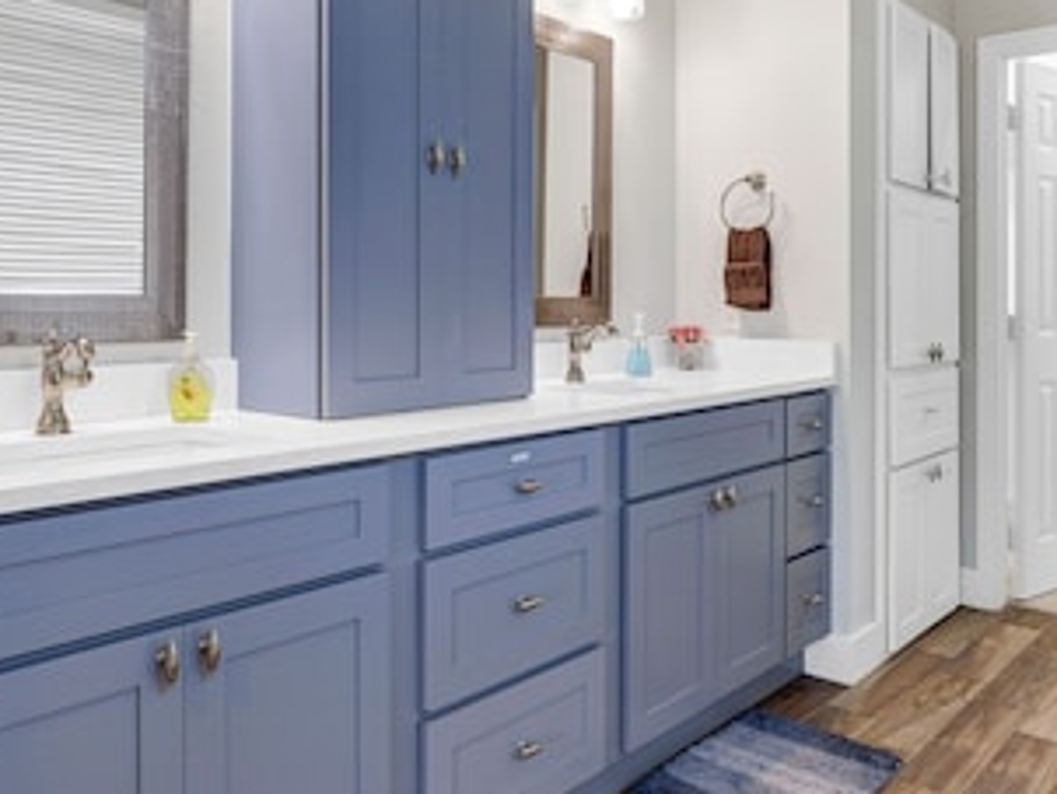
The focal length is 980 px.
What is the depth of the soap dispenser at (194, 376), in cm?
193.8
